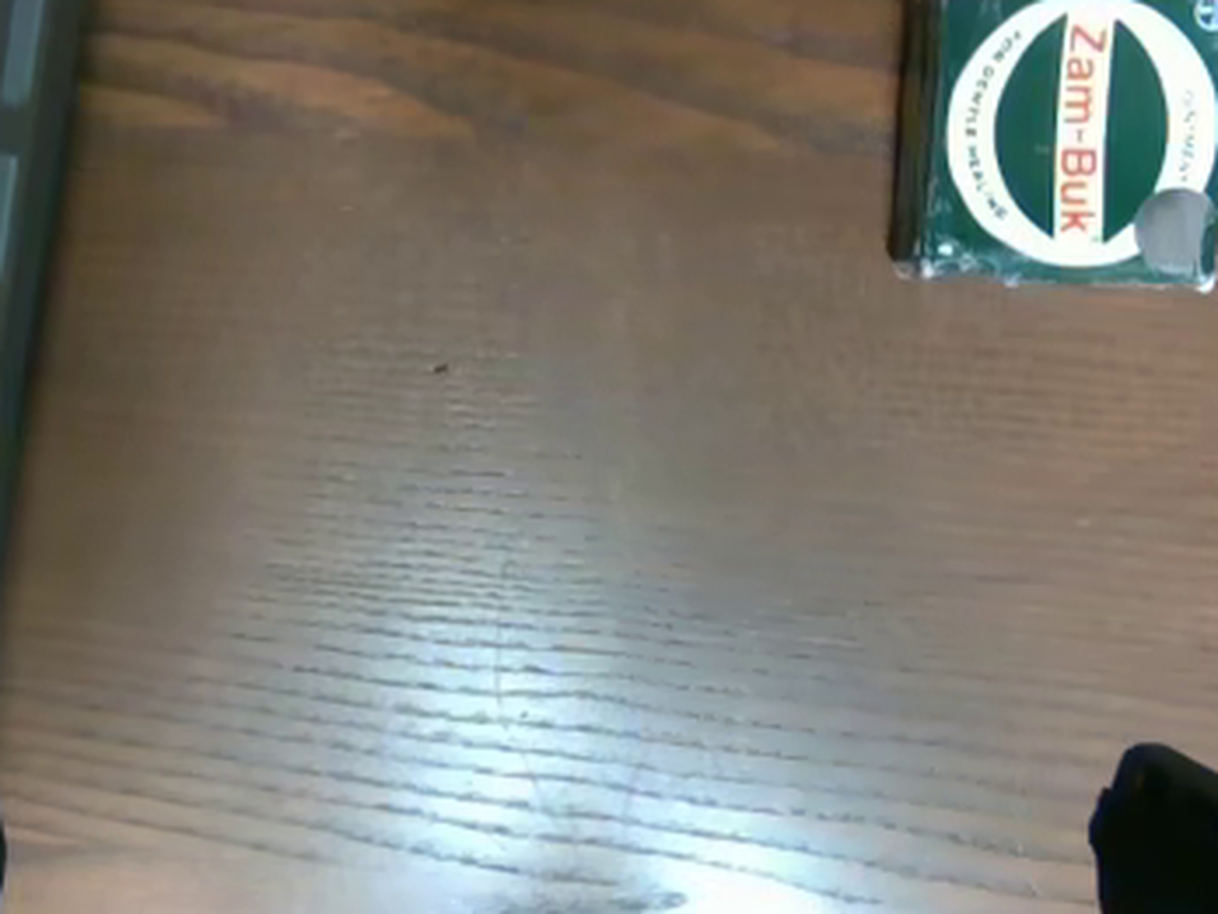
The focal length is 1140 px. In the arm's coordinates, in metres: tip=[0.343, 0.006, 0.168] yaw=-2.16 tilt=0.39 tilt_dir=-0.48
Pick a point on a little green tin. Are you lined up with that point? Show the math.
Little green tin: pixel (1072, 127)
Going straight down, the gripper lands at: (567, 502)
Error right in the picture ≈ 0.104 m
Error up in the picture ≈ 0.084 m
Picture right, in the arm's axes = (cos(yaw), sin(yaw)) = (cos(-2.16), sin(-2.16)) = (-0.556, -0.831)
Picture up, in the arm's axes = (-sin(yaw), cos(yaw)) = (0.831, -0.556)
Move = error right · picture right + error up · picture up = 0.104 · (-0.556, -0.831) + 0.084 · (0.831, -0.556) = (0.012, -0.133) m
Target = tip + move = (0.343, 0.006) + (0.012, -0.133) = (0.355, -0.127) m
Length of the move = √(0.012² + (-0.133)²) = 0.134 m
Lined up (within 0.02 m)? 0.134 ≥ 0.02, so no
